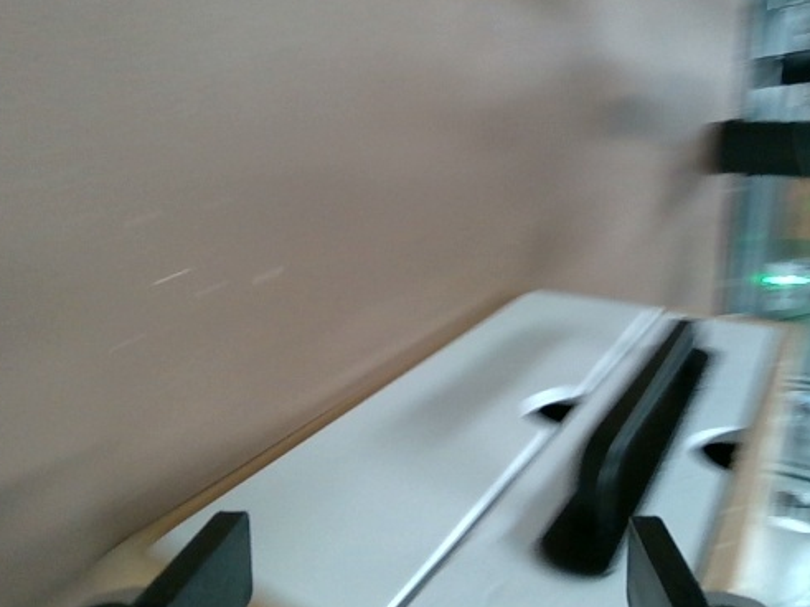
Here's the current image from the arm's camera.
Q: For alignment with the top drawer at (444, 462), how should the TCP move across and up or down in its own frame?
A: left by 7 mm, down by 30 mm
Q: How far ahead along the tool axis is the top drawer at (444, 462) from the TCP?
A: 126 mm
